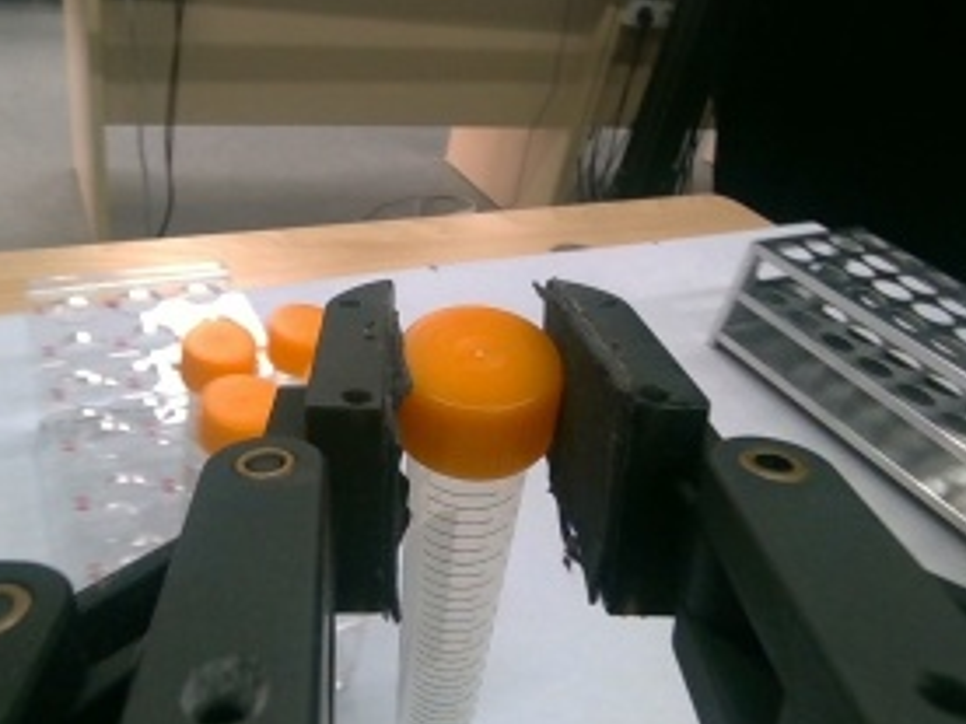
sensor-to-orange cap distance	9.7 centimetres
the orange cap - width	1.9 centimetres
